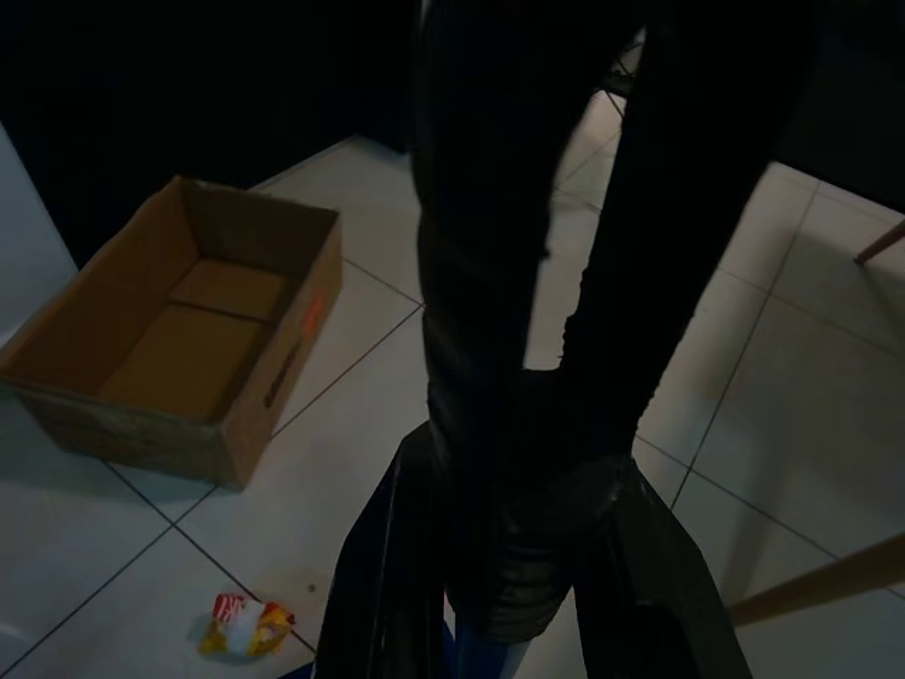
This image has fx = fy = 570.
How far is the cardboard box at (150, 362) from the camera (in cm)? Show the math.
True size ≈ 47.9 cm
Edge pixels: (105, 459), (233, 189)
Apparent size = √((233 - 105)² + (459 - 189)²) = 299 px
Distance = focal length × true size / apparent size = 570 × 47.9 / 299 = 91.3 cm
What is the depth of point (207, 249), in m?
1.090
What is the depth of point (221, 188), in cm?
98.6
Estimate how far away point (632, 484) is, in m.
0.079
